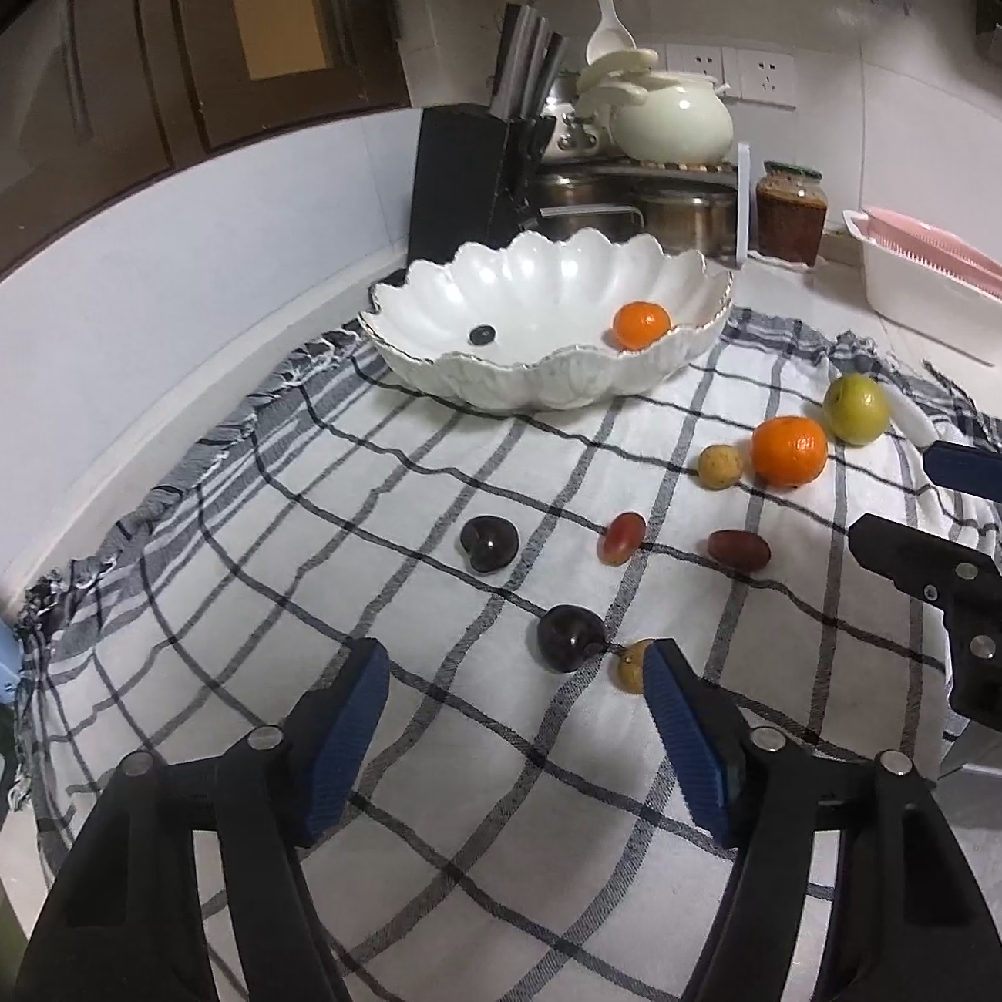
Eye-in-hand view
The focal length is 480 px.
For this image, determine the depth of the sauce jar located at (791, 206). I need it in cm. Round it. Approximately 43 cm.
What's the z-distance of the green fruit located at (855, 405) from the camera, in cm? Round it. Looks like 23 cm.
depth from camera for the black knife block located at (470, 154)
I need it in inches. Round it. The depth is 15 in.
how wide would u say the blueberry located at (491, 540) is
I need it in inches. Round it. About 1 in.
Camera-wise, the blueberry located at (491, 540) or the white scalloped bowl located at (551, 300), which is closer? The blueberry is nearer the lens.
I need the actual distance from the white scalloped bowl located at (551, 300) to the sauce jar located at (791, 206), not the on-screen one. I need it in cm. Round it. It's about 37 cm.
